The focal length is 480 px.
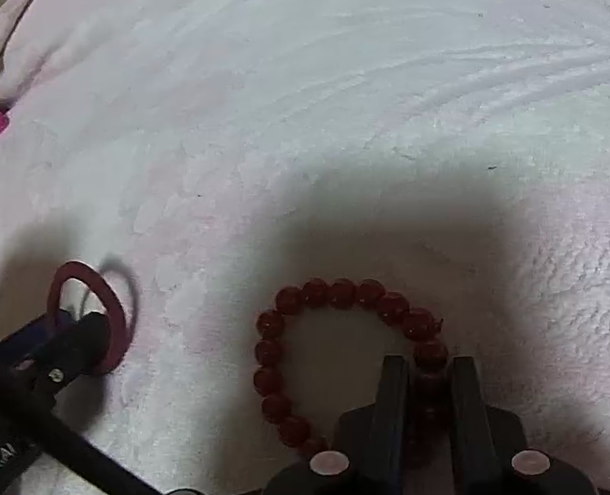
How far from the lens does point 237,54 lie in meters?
0.274

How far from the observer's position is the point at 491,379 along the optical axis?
120 millimetres

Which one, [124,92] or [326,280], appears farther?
[124,92]

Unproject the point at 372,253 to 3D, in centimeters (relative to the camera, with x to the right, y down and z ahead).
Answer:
(2.2, 0.2, 15.6)

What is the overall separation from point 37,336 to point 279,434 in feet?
0.406

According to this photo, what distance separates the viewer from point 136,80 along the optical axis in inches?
12.78

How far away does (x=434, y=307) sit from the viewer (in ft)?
0.450

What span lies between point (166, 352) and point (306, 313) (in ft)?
0.195

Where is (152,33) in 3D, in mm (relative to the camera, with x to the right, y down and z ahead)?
(-144, -185, 386)

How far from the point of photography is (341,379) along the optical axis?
13.9 cm

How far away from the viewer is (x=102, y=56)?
1.386ft

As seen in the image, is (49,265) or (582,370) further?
(49,265)

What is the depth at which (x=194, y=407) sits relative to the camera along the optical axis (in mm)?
157

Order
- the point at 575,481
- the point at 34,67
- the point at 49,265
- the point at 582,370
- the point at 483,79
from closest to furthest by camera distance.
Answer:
the point at 575,481
the point at 582,370
the point at 483,79
the point at 49,265
the point at 34,67

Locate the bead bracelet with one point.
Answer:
(288, 358)

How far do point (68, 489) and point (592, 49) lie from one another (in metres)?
0.286

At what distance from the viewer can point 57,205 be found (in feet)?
0.899

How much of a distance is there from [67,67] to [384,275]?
19.43 inches
